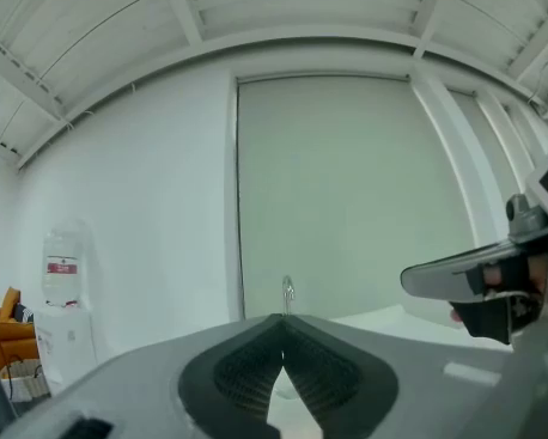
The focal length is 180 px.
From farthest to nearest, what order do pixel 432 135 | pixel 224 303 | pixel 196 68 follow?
1. pixel 196 68
2. pixel 432 135
3. pixel 224 303

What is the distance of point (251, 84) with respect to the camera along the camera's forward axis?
1.339 meters

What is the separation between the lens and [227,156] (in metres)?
0.987

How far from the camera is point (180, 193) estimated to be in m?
0.896

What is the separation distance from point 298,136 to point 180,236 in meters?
0.920

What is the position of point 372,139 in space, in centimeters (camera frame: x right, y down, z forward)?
(65.8, -54.9, 107.3)

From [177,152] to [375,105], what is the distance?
144.5cm

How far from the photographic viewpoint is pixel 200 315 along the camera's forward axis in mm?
712

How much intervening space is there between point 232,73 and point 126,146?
1011mm

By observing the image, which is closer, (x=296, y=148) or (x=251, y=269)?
(x=251, y=269)

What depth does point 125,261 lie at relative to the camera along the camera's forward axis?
0.833m

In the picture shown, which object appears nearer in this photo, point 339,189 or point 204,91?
point 339,189

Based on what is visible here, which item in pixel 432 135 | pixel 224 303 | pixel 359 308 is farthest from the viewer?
pixel 432 135

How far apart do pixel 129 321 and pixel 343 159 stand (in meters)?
1.534

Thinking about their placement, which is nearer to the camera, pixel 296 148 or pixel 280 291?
pixel 280 291

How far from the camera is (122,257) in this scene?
0.841 m

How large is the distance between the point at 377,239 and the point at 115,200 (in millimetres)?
1594

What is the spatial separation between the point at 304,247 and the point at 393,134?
1.028m

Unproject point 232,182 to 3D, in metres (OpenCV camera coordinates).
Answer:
(-0.235, -0.212, 1.013)

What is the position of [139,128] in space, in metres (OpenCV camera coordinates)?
(-1.014, -0.692, 1.120)

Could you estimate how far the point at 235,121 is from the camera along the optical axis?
3.934ft

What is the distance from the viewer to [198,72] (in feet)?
4.050

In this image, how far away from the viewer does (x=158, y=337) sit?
2.304ft
